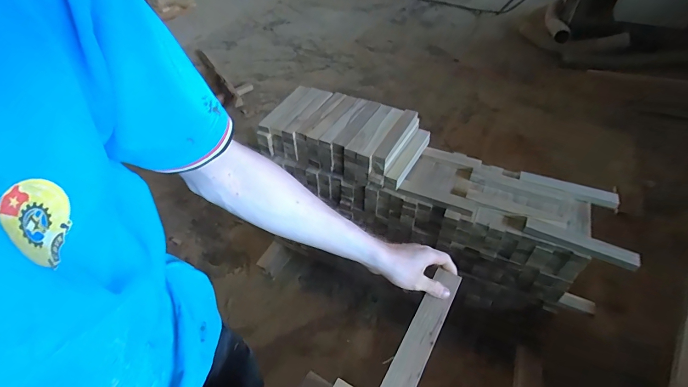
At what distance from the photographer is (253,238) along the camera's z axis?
1741 millimetres

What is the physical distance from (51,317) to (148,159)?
0.14 meters

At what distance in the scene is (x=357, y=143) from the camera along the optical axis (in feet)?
3.17

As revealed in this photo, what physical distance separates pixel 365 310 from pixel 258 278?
19.14 inches

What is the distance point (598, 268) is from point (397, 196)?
108.0 centimetres

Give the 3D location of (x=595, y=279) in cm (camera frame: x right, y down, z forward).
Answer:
(105.1, 36.0, 147.7)

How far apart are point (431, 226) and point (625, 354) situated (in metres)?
0.99

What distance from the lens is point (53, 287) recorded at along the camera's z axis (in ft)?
0.64

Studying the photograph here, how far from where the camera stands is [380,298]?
1.37 metres

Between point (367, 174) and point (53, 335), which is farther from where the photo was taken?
point (367, 174)

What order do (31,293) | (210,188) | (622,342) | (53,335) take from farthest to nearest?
(622,342) → (210,188) → (53,335) → (31,293)

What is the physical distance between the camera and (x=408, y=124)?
102.7 cm

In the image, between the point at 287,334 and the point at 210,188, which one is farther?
the point at 287,334

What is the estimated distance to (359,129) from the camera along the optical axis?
101.2cm

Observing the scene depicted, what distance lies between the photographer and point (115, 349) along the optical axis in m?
0.27

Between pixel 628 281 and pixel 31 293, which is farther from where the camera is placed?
pixel 628 281

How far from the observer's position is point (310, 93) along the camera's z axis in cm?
117.8

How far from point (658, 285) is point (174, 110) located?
176.7cm

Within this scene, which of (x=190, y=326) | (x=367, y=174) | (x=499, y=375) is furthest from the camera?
(x=499, y=375)

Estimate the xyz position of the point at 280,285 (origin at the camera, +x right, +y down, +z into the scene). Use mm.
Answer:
(-274, 394, 1521)

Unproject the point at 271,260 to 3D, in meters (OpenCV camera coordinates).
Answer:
(-0.301, 0.280, 1.473)

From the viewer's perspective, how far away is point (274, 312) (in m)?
1.43

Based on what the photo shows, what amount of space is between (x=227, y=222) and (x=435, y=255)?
4.663ft
